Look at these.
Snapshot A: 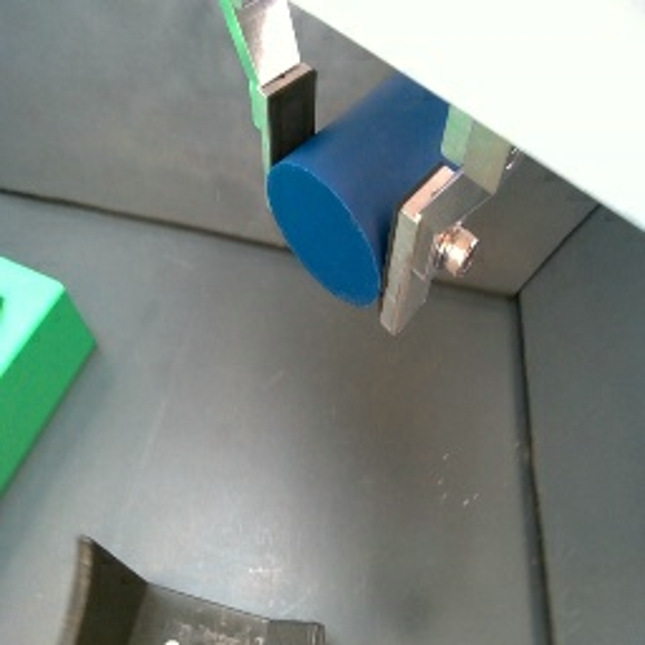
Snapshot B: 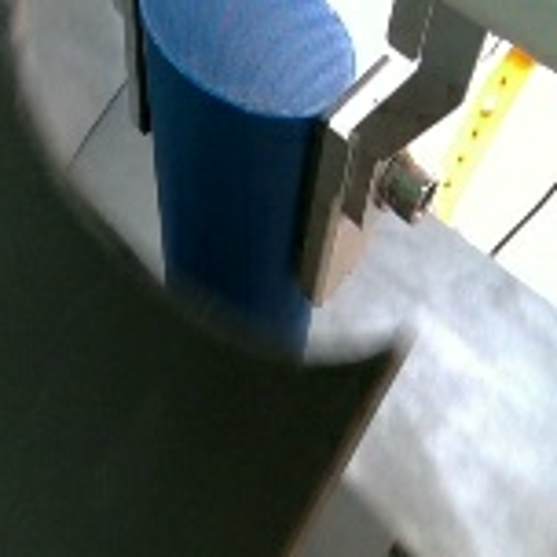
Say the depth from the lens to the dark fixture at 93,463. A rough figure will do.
4 inches

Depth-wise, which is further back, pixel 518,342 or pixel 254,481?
Pixel 518,342

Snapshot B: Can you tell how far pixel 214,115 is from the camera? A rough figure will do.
4 inches

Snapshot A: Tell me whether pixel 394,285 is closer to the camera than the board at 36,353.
Yes

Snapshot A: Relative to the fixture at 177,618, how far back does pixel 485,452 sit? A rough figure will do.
2 inches

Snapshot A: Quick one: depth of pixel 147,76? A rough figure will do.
13 inches

